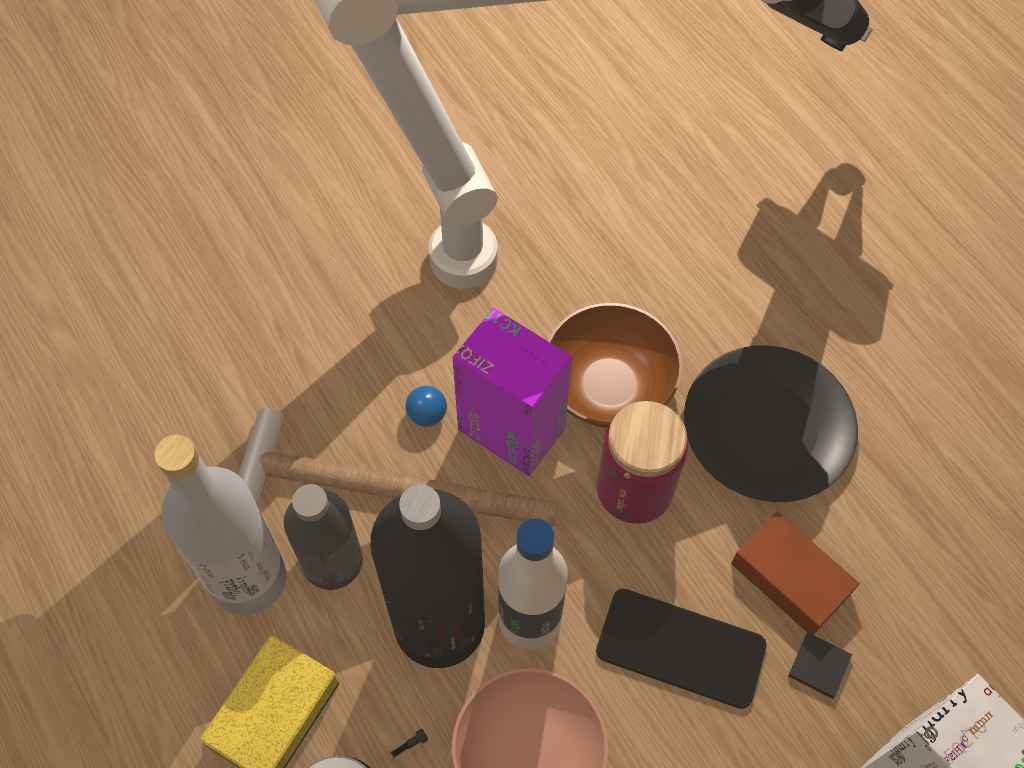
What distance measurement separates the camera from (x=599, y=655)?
1.165m

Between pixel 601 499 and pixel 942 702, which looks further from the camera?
pixel 601 499

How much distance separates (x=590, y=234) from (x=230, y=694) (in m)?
0.628

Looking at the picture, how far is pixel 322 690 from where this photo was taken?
1120mm

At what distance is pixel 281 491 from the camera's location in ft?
4.091

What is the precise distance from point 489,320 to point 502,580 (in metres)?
0.247

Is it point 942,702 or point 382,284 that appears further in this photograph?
point 382,284

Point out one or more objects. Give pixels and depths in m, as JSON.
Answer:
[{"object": "bolt", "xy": [411, 743], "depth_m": 1.125}, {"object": "hammer", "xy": [369, 479], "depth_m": 1.226}]

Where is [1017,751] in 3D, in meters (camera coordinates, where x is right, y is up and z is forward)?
(0.384, -0.279, 0.938)

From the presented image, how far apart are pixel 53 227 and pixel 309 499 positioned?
0.542 m

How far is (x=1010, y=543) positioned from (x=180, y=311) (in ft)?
2.936

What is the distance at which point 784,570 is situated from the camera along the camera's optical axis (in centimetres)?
117.5

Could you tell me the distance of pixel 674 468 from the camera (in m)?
1.137

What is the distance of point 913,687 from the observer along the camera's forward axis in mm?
1161

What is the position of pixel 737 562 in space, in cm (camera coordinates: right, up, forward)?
(21.9, -17.3, 119.9)

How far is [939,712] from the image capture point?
95.1 cm

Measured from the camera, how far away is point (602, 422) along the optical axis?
1.232 m

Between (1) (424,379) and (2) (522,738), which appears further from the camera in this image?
(1) (424,379)
